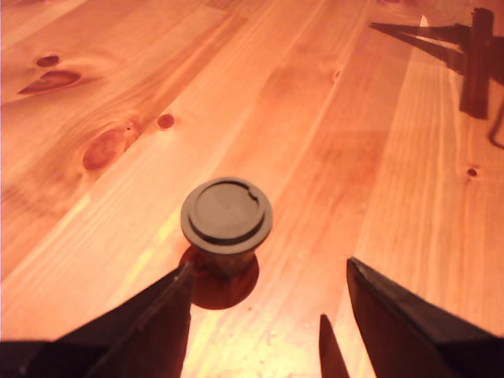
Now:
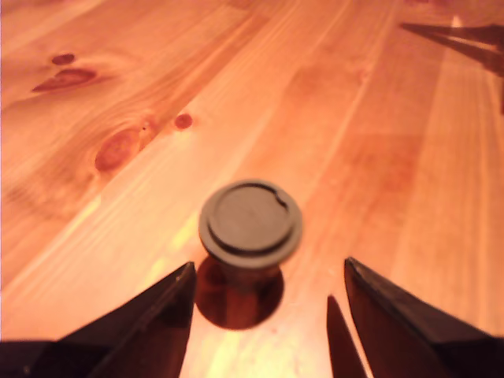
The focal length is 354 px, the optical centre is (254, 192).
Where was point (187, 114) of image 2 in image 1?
[169, 114]
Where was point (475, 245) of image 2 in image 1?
[428, 230]
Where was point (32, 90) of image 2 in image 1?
[19, 92]
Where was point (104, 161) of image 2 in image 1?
[91, 161]
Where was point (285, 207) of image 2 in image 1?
[256, 201]
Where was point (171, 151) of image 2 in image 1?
[155, 150]
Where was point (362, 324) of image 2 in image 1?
on the gripper
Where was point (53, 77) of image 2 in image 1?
[39, 79]
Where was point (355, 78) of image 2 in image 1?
[327, 78]
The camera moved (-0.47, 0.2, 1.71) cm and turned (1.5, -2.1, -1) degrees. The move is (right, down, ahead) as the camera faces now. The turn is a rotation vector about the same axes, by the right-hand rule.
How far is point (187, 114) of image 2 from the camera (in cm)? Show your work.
Match in image 1: (169, 114)
Lens distortion: small
With the camera's turn undone = (169, 114) rotated by (-1.5, 2.1, 1) degrees = (184, 123)
Shift in y = 123 - 114 = 9 px, too small to triangulate
Depth ≈ 21.5 cm
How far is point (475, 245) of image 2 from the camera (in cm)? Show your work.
Match in image 1: (428, 230)
Lens distortion: small
With the camera's turn undone = (428, 230) rotated by (-1.5, 2.1, 1) degrees = (444, 243)
Shift in x = 444 - 475 = -31 px
Pixels from centre = 444 - 254 = 190 px
Depth = (focal length * move right - pixels from centre * move ahead) / shift = (354 * (-0.47) - 190 * 1.71) / (-31) = (-166.38 - 324.9) / (-31) = -491.28 / (-31) = 15.8 cm
